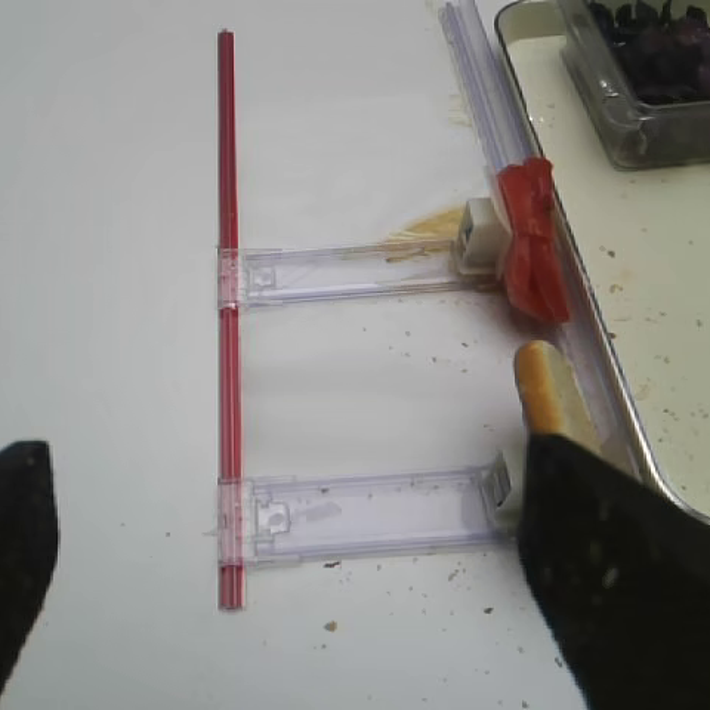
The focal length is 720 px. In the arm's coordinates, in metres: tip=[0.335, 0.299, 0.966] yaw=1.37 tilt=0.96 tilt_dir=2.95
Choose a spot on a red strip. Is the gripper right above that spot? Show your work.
Red strip: at (231, 428)
Spot straight below the gripper: (292, 677)
Error right in the picture ≈ -0.029 m
Error up in the picture ≈ 0.111 m
Picture right, in the arm's axes = (cos(yaw), sin(yaw)) = (cos(1.37), sin(1.37)) = (0.199, 0.980)
Picture up, in the arm's axes = (-sin(yaw), cos(yaw)) = (-0.980, 0.199)
Move = error right · picture right + error up · picture up = -0.029 · (0.199, 0.980) + 0.111 · (-0.980, 0.199) = (-0.115, -0.006) m
Goal = tip + move = (0.335, 0.299) + (-0.115, -0.006) = (0.220, 0.293) m
Length of the move = √((-0.115)² + (-0.006)²) = 0.115 m
Lined up (within 0.02 m)? 0.115 ≥ 0.02, so no
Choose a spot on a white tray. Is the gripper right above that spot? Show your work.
White tray: at (664, 243)
Spot straight below the gripper: (292, 677)
Error right in the picture ≈ 0.209 m
Error up in the picture ≈ 0.214 m
Picture right, in the arm's axes = (cos(yaw), sin(yaw)) = (cos(1.37), sin(1.37)) = (0.199, 0.980)
Picture up, in the arm's axes = (-sin(yaw), cos(yaw)) = (-0.980, 0.199)
Move = error right · picture right + error up · picture up = 0.209 · (0.199, 0.980) + 0.214 · (-0.980, 0.199) = (-0.168, 0.247) m
Goal = tip + move = (0.335, 0.299) + (-0.168, 0.247) = (0.167, 0.546) m
Length of the move = √((-0.168)² + 0.247²) = 0.299 m
Lined up (within 0.02 m)? 0.299 ≥ 0.02, so no
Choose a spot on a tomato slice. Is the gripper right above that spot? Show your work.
Tomato slice: at (534, 272)
Spot straight below the gripper: (292, 677)
Error right in the picture ≈ 0.120 m
Error up in the picture ≈ 0.168 m
Picture right, in the arm's axes = (cos(yaw), sin(yaw)) = (cos(1.37), sin(1.37)) = (0.199, 0.980)
Picture up, in the arm's axes = (-sin(yaw), cos(yaw)) = (-0.980, 0.199)
Move = error right · picture right + error up · picture up = 0.120 · (0.199, 0.980) + 0.168 · (-0.980, 0.199) = (-0.141, 0.151) m
Goal = tip + move = (0.335, 0.299) + (-0.141, 0.151) = (0.194, 0.450) m
Length of the move = √((-0.141)² + 0.151²) = 0.207 m
Lined up (within 0.02 m)? 0.207 ≥ 0.02, so no
